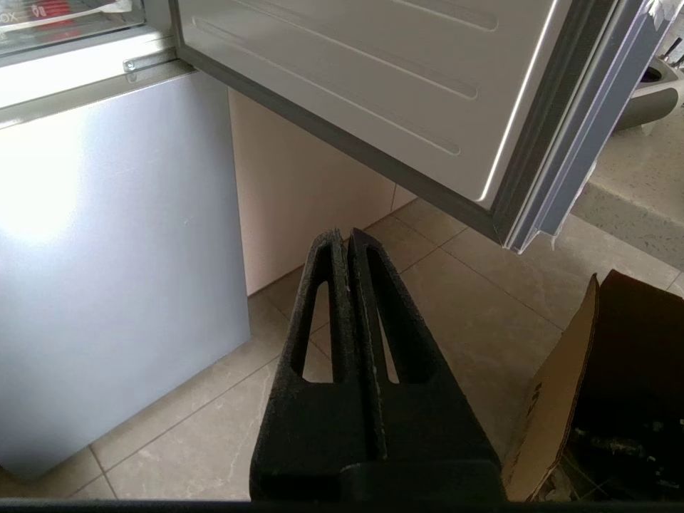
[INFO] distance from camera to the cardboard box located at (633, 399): 1178mm
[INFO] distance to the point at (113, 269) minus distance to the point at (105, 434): -265mm
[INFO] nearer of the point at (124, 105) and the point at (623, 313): the point at (124, 105)
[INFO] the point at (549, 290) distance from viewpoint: 1489mm
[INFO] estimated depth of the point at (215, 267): 991mm
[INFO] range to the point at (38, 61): 606mm
